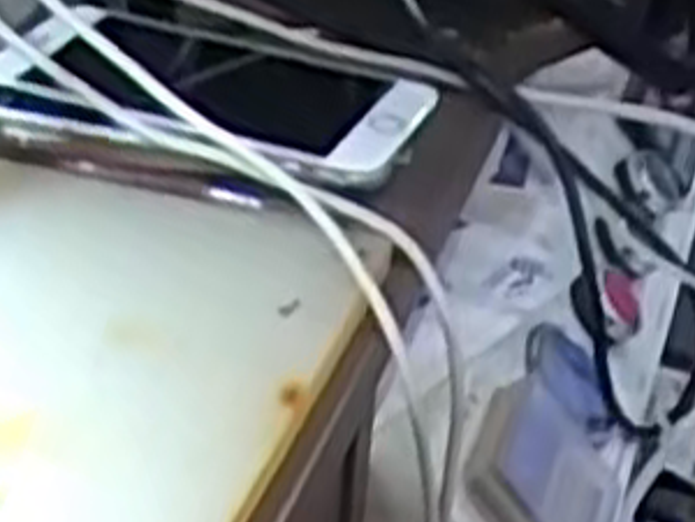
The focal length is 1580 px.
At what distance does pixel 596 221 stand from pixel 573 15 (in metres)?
0.09

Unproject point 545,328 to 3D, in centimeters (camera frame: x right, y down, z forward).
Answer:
(6.8, 2.3, 54.9)

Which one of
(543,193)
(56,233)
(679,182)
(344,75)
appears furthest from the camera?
(679,182)

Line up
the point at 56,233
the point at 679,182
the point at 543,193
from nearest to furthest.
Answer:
the point at 56,233, the point at 543,193, the point at 679,182

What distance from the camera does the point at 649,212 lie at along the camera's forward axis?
2.160 ft

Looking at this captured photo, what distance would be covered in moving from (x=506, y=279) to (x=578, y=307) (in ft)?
0.12

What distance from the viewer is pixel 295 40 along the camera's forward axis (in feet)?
1.66

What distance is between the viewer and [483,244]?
558mm

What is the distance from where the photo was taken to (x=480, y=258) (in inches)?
21.61

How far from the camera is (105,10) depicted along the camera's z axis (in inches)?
20.68

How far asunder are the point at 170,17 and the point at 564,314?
0.567 ft

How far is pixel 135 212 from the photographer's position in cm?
43.9

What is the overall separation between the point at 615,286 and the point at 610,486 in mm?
93

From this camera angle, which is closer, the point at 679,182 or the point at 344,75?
the point at 344,75

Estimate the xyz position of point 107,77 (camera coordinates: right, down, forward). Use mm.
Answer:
(-68, -52, 447)

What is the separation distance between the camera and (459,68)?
513 mm

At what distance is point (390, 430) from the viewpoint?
1.549 ft

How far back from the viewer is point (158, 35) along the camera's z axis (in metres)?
0.53

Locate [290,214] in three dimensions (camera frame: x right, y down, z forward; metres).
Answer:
(-0.015, -0.012, 0.424)

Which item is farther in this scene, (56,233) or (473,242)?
(473,242)

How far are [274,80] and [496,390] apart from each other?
0.12 meters

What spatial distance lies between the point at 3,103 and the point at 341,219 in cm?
12.1
